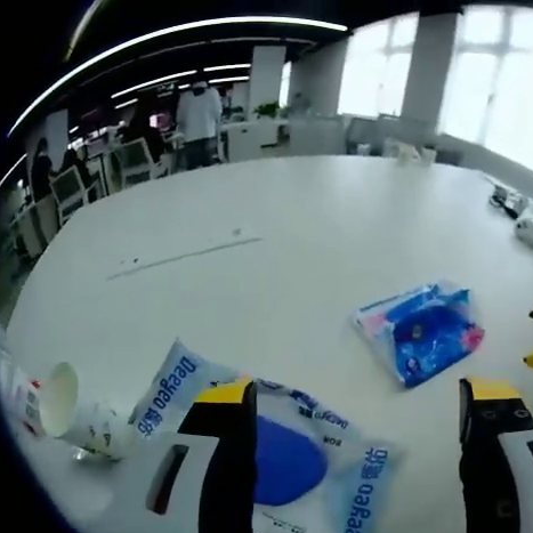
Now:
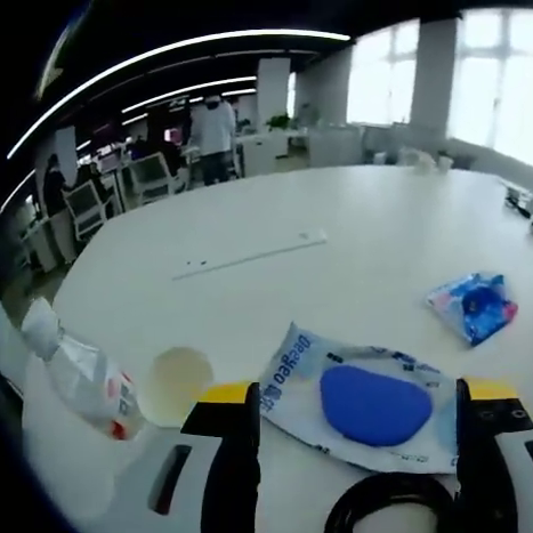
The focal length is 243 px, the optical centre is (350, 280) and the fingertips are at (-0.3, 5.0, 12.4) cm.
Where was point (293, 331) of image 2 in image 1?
[175, 352]
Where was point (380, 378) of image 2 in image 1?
[267, 423]
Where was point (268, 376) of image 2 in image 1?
[148, 400]
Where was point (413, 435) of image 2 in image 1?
[294, 499]
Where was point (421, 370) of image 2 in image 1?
[322, 419]
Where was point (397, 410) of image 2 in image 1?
[282, 465]
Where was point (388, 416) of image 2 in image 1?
[271, 469]
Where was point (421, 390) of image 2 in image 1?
[315, 447]
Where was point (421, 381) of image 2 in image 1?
[318, 435]
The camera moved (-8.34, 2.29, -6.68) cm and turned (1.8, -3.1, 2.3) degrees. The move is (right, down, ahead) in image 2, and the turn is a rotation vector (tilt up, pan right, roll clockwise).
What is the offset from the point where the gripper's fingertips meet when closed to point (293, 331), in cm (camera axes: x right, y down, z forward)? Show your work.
Match in image 1: (175, 352)
Lens distortion: too large to triangulate
Depth ≈ 24.0 cm
Right of the camera ≈ -5.8 cm
Down from the camera ≈ 5.2 cm
Offset = (right, down, depth) − fingertips = (-5.8, 5.2, 24.0) − (-0.3, 5.0, 12.4) = (-5.5, 0.2, 11.6) cm
Is that point where the fingertips would close? no
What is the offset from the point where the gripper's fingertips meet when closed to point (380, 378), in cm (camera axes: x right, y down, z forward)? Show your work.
Match in image 1: (267, 423)
Lens distortion: too large to triangulate
Depth ≈ 22.5 cm
Right of the camera ≈ 2.9 cm
Down from the camera ≈ 9.6 cm
Offset = (right, down, depth) − fingertips = (2.9, 9.6, 22.5) − (-0.3, 5.0, 12.4) = (3.2, 4.6, 10.1) cm
Is that point where the fingertips would close? no
